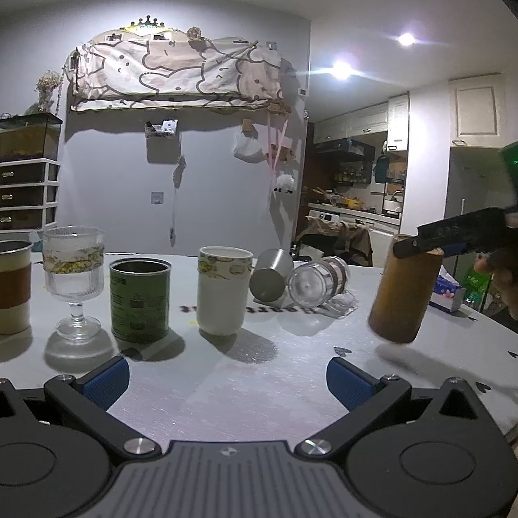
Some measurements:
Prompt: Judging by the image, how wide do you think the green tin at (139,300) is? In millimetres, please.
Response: About 69 millimetres, judging by the image.

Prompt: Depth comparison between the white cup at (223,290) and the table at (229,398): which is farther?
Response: The white cup is further.

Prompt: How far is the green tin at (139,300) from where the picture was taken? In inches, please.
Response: Approximately 12.4 inches.

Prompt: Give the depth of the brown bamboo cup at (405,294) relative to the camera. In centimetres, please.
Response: Around 29.7 centimetres.

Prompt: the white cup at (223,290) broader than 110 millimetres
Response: no

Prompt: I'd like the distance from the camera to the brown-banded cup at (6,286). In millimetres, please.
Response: Approximately 272 millimetres.

